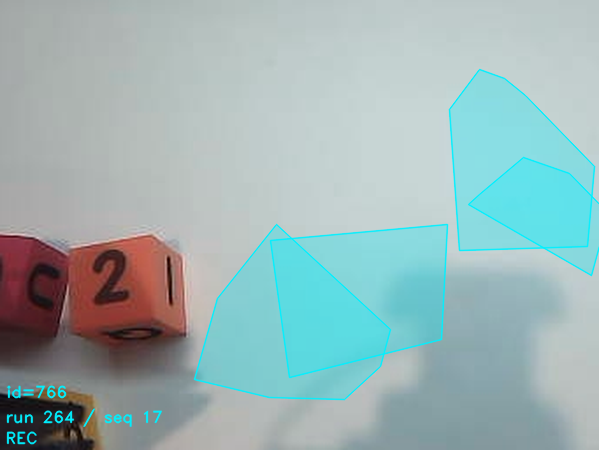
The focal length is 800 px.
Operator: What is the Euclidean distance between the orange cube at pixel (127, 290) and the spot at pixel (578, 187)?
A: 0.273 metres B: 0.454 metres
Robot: A: 0.273 metres
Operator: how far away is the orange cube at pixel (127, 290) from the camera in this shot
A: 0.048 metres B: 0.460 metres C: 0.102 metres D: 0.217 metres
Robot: B: 0.460 metres
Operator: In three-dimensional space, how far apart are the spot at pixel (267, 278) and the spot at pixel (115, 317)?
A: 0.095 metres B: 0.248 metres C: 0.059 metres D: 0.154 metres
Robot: A: 0.095 metres
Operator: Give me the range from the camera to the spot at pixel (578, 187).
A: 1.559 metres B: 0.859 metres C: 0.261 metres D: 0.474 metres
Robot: D: 0.474 metres
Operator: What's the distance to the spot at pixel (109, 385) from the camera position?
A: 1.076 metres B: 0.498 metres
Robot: B: 0.498 metres
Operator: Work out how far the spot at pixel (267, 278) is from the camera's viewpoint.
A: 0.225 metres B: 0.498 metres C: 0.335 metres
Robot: B: 0.498 metres
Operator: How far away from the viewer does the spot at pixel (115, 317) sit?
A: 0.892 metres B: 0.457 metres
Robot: B: 0.457 metres
